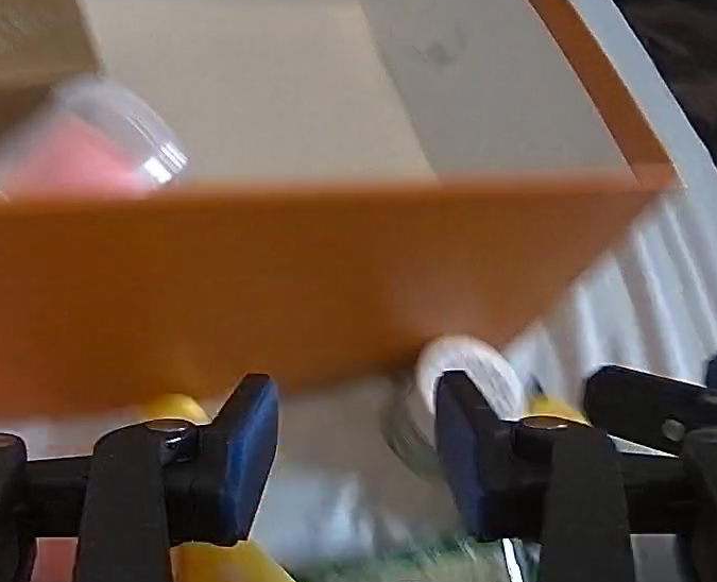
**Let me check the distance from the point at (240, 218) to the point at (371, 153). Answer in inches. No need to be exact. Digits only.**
7

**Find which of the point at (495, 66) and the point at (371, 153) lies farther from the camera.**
point at (371, 153)

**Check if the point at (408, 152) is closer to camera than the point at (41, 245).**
Nope

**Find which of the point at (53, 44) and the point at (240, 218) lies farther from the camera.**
point at (53, 44)

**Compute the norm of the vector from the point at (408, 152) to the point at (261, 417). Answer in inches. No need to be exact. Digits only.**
10

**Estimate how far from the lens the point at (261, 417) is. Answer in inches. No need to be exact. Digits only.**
5

